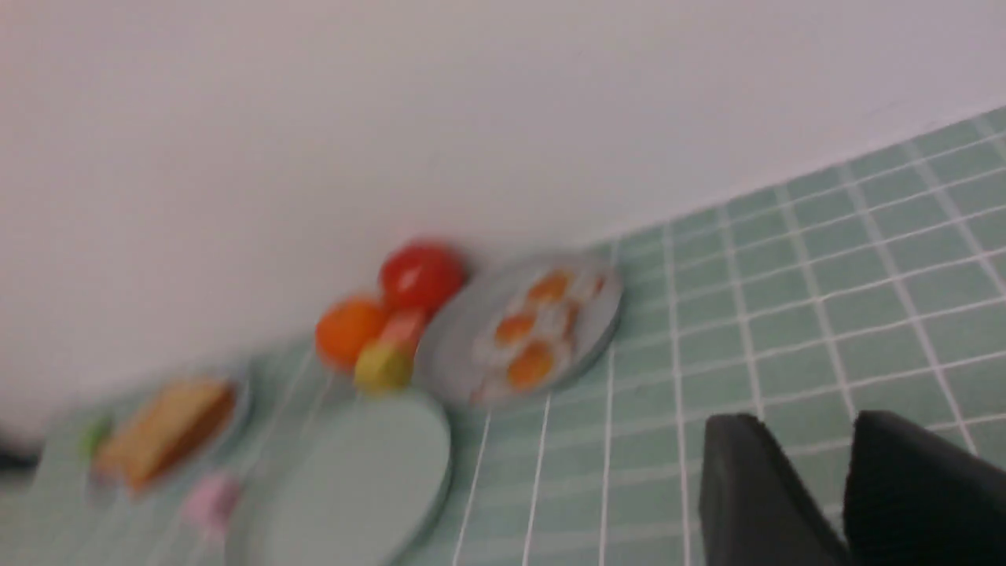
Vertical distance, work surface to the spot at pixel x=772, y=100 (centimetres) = 6.0
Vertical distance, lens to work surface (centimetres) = 33.0
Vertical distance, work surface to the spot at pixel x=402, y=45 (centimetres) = 22.1
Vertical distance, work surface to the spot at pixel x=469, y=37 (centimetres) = 20.4
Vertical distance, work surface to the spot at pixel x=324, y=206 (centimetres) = 12.9
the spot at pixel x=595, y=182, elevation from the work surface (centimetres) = 5.1
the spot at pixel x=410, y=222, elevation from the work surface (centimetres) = 8.2
